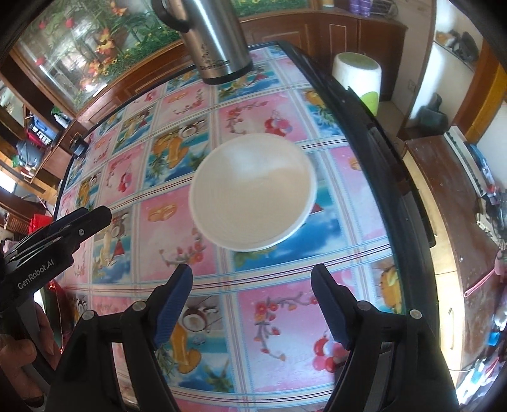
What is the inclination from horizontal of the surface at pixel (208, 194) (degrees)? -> 50°
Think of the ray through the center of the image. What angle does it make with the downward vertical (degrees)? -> 27°
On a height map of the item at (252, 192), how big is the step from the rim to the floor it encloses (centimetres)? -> 4.3 cm
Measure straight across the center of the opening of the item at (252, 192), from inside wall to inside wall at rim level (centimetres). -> 11.6 cm
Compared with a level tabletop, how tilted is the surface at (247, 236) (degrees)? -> 57°
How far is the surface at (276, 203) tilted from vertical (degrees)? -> 81°
